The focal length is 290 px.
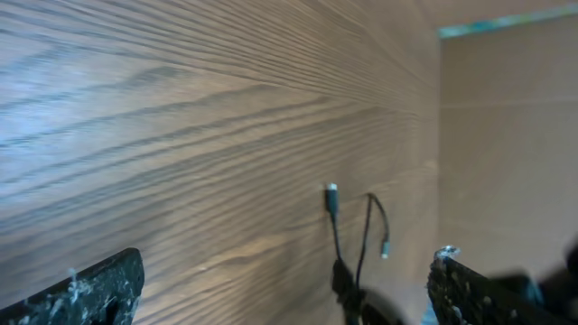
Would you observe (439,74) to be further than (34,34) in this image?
Yes

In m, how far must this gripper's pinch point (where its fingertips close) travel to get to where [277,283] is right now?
0.170

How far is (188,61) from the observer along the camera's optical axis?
172mm

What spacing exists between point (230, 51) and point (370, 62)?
274mm

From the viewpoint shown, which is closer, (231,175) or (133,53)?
(133,53)

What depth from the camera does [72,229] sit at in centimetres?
12.7

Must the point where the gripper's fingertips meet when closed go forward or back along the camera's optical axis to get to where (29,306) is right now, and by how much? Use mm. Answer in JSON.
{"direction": "back", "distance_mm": 37}

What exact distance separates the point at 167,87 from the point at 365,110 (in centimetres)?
29.6

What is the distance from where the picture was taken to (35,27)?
0.378 feet

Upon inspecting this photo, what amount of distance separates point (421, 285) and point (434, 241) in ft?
0.658

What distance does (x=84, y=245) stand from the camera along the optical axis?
130 mm

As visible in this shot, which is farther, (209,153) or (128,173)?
(209,153)

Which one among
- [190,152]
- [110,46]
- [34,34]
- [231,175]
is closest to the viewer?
[34,34]

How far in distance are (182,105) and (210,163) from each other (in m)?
0.040

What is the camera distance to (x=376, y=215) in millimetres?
453

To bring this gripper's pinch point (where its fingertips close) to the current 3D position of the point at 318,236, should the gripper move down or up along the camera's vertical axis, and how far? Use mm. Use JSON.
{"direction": "down", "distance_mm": 43}

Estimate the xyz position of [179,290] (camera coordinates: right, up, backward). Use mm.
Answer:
(-65, -75, -171)

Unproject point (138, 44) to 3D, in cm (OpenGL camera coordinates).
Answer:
(-7.7, 6.0, -14.8)

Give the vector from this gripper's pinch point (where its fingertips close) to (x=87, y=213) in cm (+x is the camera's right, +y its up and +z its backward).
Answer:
(-9.0, 1.1, -3.6)

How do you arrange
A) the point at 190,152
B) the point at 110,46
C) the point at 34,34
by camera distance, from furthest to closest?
the point at 190,152 > the point at 110,46 > the point at 34,34

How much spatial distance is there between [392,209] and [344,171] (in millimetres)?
217

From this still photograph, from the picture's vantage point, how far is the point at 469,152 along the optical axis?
2.888ft

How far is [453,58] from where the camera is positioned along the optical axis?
0.872 metres

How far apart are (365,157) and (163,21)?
310mm

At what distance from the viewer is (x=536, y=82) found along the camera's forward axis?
77.5 centimetres

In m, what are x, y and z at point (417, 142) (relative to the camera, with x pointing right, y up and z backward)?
(0.294, 0.048, -0.674)

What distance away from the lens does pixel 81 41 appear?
128mm
